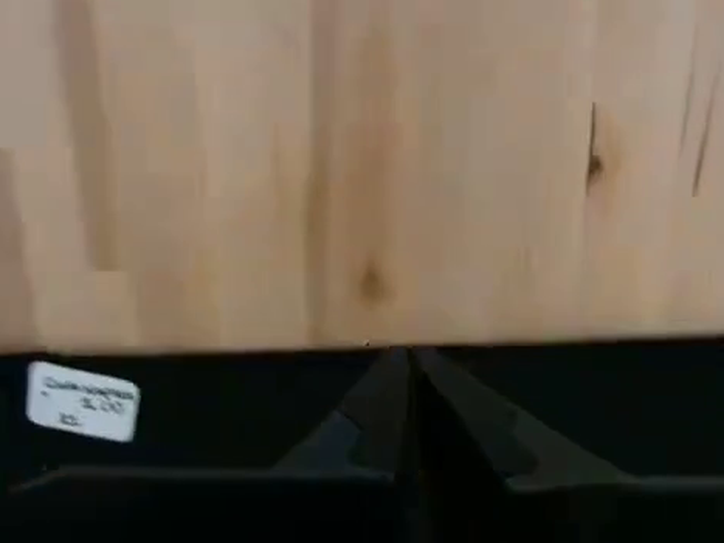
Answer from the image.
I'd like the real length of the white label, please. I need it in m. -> 0.055 m.
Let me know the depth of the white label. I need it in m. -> 0.251 m.
